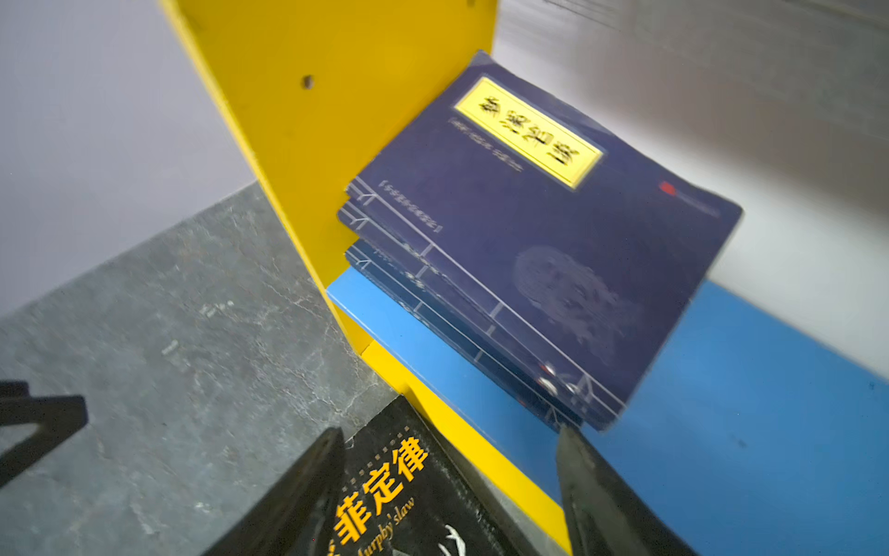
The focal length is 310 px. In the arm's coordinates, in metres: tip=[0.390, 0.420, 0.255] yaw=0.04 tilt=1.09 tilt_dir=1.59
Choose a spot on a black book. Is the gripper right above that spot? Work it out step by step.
Black book: pixel (399, 480)
Where the gripper would land: (436, 489)
Gap right in the picture ≈ -0.033 m
Gap up in the picture ≈ 0.005 m
Picture right, in the arm's axes = (cos(yaw), sin(yaw)) = (cos(0.04), sin(0.04)) = (0.999, 0.040)
Picture up, in the arm's axes = (-sin(yaw), cos(yaw)) = (-0.040, 0.999)
Move = gap right · picture right + gap up · picture up = -0.033 · (0.999, 0.040) + 0.005 · (-0.040, 0.999) = (-0.033, 0.004) m
Target = tip + move = (0.390, 0.420) + (-0.033, 0.004) = (0.357, 0.424) m
Distance to move = √((-0.033)² + 0.004²) = 0.033 m
Lined up (within 0.02 m)? 0.033 ≥ 0.02, so no
